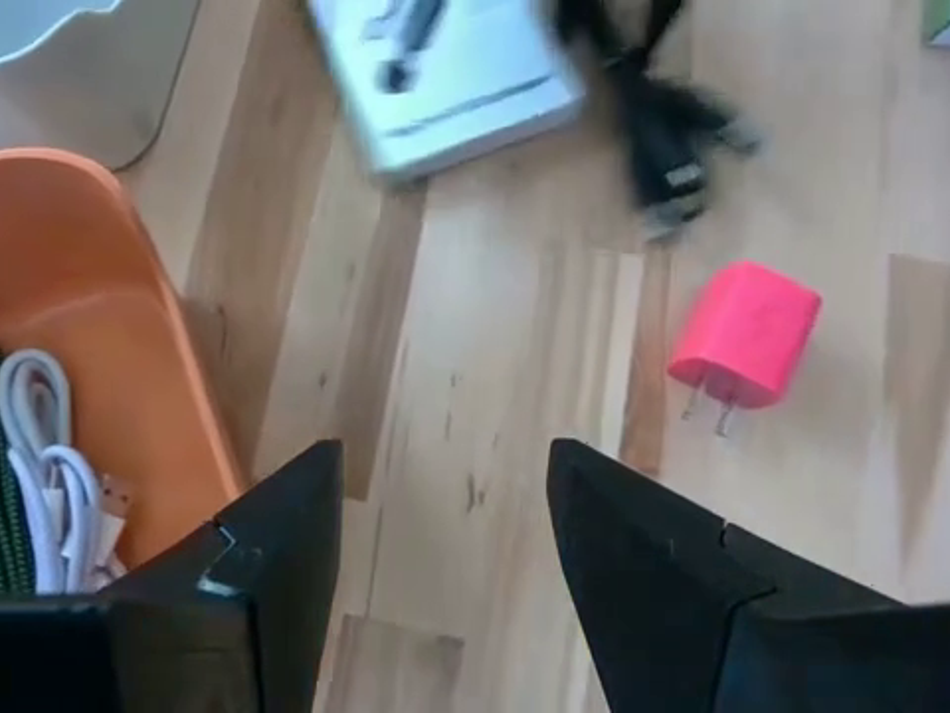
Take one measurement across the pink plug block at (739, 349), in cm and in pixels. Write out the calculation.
Real size ≈ 4.9 cm
Edge pixels: (716, 399), (776, 274)
Apparent size = sqrt((776 - 716)^2 + (399 - 274)^2) = 139 px
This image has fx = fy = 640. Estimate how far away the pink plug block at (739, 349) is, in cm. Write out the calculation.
Depth = focal length * real size / apparent size = 640 * 4.9 / 139 = 22.6 cm
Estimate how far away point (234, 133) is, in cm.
26.6
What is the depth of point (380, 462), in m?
0.239
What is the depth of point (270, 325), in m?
0.250
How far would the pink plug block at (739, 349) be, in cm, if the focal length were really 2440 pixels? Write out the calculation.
Depth = focal length * real size / apparent size = 2440 * 4.9 / 139 = 86.0 cm
